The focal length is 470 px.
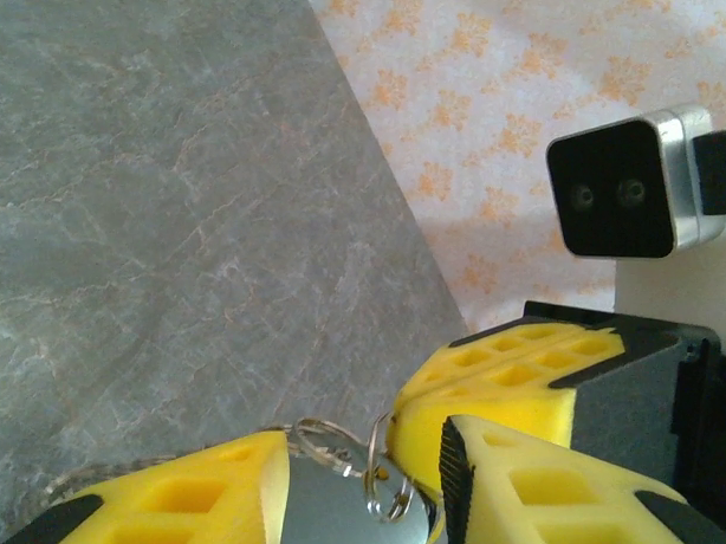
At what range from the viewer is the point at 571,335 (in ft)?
0.427

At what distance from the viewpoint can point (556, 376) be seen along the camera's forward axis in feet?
0.349

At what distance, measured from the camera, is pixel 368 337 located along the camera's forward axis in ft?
1.387

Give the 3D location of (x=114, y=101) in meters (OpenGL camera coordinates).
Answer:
(-0.157, 0.108, -0.289)

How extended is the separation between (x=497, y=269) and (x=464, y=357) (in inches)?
20.66

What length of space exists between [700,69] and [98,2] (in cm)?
56.8

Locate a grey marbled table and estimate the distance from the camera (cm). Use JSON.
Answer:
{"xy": [164, 196], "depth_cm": 29.3}

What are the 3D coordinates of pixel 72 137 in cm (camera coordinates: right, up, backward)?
(-16.2, 7.5, -25.6)

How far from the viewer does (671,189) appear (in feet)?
0.418

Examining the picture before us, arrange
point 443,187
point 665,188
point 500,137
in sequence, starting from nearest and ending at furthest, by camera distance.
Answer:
point 665,188 < point 500,137 < point 443,187

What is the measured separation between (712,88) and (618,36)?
4.39 inches

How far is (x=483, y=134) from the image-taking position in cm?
60.2

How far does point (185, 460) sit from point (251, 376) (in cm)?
22.7

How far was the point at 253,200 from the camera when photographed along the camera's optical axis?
36.4cm

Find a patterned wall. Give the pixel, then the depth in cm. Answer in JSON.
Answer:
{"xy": [484, 91], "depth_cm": 58.9}

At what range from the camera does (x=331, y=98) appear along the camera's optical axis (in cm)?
55.1

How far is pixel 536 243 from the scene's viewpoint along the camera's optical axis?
0.604 meters

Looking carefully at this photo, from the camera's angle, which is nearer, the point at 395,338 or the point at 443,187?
the point at 395,338

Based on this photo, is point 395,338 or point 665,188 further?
point 395,338

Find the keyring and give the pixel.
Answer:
(332, 442)
